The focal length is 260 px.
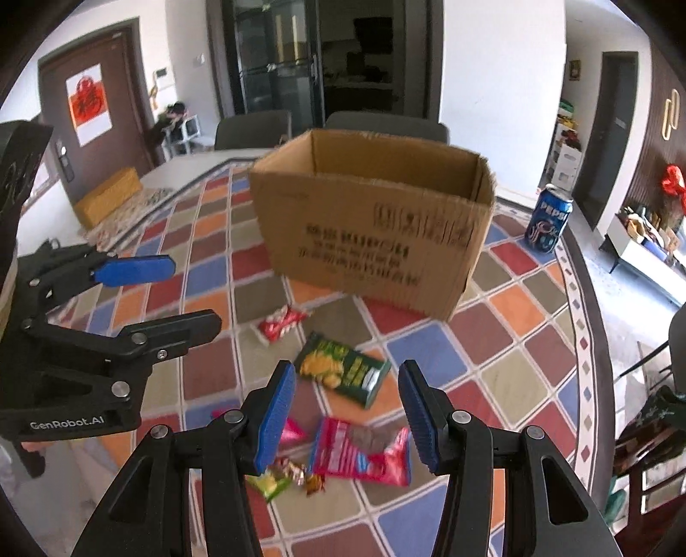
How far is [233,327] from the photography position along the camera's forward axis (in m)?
0.286

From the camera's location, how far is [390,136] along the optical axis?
0.927 ft

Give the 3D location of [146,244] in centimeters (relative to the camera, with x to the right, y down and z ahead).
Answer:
(-40.9, -10.3, 42.1)

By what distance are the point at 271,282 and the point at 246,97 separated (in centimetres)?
191.9

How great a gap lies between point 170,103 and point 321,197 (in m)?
2.418

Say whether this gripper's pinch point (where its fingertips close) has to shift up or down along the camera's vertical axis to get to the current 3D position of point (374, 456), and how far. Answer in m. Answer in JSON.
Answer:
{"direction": "down", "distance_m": 0.091}

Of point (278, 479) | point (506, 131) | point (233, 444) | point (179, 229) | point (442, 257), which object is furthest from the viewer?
point (506, 131)

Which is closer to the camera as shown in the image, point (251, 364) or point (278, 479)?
point (278, 479)

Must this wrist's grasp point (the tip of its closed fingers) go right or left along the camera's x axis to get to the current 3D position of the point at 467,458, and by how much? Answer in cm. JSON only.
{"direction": "right", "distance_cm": 3.2}

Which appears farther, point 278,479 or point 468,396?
point 468,396

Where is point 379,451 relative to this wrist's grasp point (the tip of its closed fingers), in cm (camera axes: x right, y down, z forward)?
(2.5, 8.8, 5.4)

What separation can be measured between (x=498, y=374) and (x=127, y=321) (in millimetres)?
492

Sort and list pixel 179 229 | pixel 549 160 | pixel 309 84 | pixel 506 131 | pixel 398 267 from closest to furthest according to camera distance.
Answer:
pixel 398 267 → pixel 179 229 → pixel 506 131 → pixel 309 84 → pixel 549 160

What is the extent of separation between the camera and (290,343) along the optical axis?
0.272m

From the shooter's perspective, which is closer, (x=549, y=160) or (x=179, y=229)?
(x=179, y=229)

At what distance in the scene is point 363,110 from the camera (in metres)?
2.720

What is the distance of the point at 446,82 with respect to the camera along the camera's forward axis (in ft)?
2.900

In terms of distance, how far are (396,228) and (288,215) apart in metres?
0.109

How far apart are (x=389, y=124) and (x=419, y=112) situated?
2.884 ft

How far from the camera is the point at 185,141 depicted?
1545mm

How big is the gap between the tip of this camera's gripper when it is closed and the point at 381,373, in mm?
117

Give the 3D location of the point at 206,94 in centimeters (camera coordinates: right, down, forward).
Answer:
(-105.5, -151.4, 135.3)

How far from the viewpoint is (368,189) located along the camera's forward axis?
0.640 ft

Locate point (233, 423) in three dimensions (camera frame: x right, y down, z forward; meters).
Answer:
(-0.036, 0.041, 0.073)

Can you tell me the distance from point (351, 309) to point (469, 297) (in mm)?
147

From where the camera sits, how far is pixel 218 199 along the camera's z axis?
0.509m

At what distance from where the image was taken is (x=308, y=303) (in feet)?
1.010
